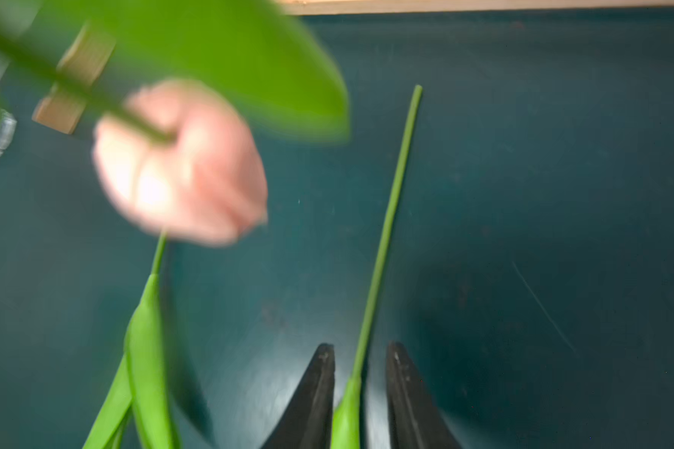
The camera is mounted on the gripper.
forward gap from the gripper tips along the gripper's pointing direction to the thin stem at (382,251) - 63 millimeters
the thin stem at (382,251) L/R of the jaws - right
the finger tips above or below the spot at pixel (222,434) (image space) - above
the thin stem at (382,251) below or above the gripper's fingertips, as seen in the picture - above
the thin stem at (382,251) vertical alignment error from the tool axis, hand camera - 4 millimeters up
